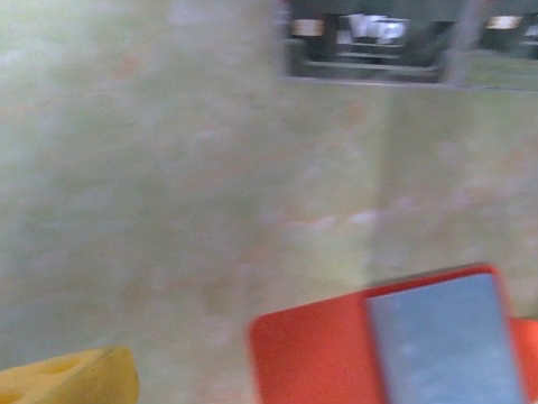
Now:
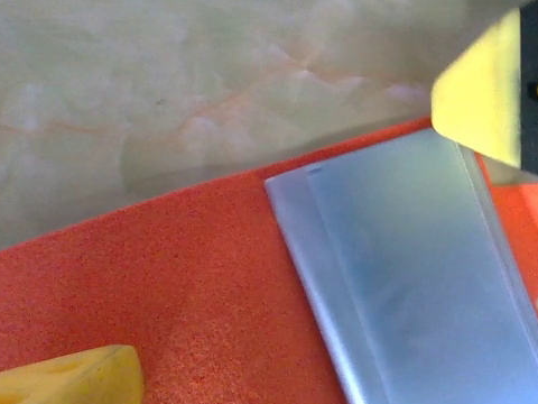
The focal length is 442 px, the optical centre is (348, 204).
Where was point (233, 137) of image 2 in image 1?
[259, 271]
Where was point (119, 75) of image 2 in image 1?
[196, 250]
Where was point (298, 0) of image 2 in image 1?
[287, 178]
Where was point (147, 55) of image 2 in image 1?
[208, 236]
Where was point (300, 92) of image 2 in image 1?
[295, 235]
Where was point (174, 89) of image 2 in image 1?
[224, 251]
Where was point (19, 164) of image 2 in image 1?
[158, 307]
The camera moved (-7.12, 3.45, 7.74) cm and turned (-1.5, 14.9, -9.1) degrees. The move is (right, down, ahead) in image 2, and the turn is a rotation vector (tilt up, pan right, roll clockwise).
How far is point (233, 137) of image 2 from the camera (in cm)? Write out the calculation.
Match in image 1: (259, 271)
Lens distortion: small
Without the rotation = (259, 271) rotated by (1.5, -14.9, 9.1) degrees = (121, 239)
Parallax in x = 121 − 233 = -112 px
Pixels from centre = 121 − 348 = -227 px
Depth = (focal length × move right − pixels from centre × move ahead) ÷ parallax = (442 × (-7.12) − (-227) × 7.74) ÷ (-112) = (-3147.04 − (-1756.98)) ÷ (-112) = -1390.06 ÷ (-112) = 12.4 cm
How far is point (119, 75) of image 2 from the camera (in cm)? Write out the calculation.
Match in image 1: (196, 250)
Lens distortion: small
Without the rotation = (196, 250) rotated by (1.5, -14.9, 9.1) degrees = (47, 206)
Parallax in y = 206 − 75 = 131 px
Pixels from centre = 206 − 204 = 2 px
Depth = (focal length × move down − pixels from centre × move ahead) ÷ parallax = (442 × 3.45 − 2 × 7.74) ÷ 131 = (1524.9 − 15.48) ÷ 131 = 1509.42 ÷ 131 = 11.5 cm
